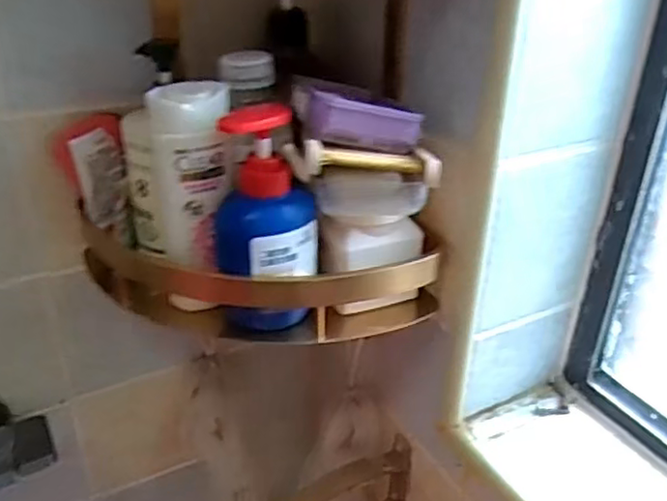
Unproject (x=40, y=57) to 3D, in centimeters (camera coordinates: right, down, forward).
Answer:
(-23.6, -15.5, 52.1)

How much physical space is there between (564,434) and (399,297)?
7.68 inches

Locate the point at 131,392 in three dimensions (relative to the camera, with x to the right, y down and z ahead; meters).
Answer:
(-0.217, 0.153, 0.700)

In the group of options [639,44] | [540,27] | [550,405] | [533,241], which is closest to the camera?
[540,27]

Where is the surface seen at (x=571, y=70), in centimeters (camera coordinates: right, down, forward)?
(16.3, -12.3, 44.3)

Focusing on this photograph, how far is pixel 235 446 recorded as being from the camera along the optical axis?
0.759 m

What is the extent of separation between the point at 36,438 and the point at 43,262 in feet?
0.521

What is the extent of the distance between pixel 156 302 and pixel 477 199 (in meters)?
0.270

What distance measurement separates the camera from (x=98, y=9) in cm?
52.3

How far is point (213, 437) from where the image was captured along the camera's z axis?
0.741m

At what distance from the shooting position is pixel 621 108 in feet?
1.585

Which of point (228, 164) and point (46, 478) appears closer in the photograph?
point (228, 164)

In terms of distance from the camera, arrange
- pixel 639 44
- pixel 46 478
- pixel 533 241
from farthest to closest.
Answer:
pixel 46 478, pixel 533 241, pixel 639 44

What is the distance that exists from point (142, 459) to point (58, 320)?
222 millimetres

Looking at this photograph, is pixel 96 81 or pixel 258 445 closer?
pixel 96 81

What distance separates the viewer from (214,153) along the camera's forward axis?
45.4 cm

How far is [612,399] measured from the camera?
56.7 centimetres

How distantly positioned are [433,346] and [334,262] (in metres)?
0.131

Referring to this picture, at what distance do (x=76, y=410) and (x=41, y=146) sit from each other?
280mm

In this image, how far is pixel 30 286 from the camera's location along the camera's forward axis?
23.42 inches

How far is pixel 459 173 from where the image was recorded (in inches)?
18.81

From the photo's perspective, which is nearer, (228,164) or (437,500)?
(228,164)

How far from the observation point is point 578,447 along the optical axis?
549 mm
